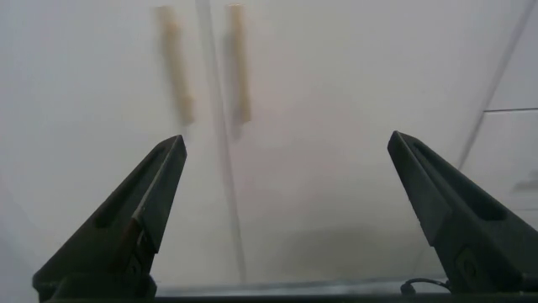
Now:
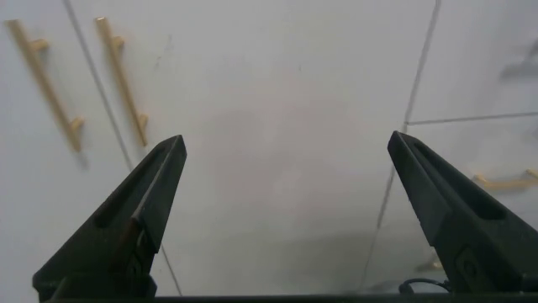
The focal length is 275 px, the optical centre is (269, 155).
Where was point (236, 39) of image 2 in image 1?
[343, 31]
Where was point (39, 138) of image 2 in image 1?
[150, 119]
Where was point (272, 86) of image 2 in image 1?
[365, 76]
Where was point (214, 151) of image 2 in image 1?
[301, 135]
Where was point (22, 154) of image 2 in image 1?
[132, 133]
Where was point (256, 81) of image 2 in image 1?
[352, 71]
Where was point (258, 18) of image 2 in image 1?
[366, 13]
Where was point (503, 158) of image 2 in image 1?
out of view
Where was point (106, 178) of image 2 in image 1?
[199, 158]
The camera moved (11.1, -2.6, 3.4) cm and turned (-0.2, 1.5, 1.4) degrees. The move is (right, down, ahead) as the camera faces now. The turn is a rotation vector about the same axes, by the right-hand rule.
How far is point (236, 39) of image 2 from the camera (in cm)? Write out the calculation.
Same point in image 1: (343, 31)
Lens distortion: small
Without the rotation = (343, 31) rotated by (0.2, -1.5, -1.4) degrees = (332, 29)
Disparity in x = 332 - 236 = 96 px
Pixels from centre = 332 - 269 = 63 px
Depth = (focal length * move right - pixels from centre * move ahead) / disparity = (275 * 11.1 - 63 * 3.4) / 96 = (3052.5 - 214.2) / 96 = 2838.3 / 96 = 29.6 cm
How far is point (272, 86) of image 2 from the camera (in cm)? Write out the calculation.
Same point in image 1: (365, 76)
Lens distortion: small
Without the rotation = (365, 76) rotated by (0.2, -1.5, -1.4) degrees = (355, 73)
Disparity in x = 355 - 272 = 83 px
Pixels from centre = 355 - 269 = 86 px
Depth = (focal length * move right - pixels from centre * move ahead) / disparity = (275 * 11.1 - 86 * 3.4) / 83 = (3052.5 - 292.4) / 83 = 2760.1 / 83 = 33.3 cm
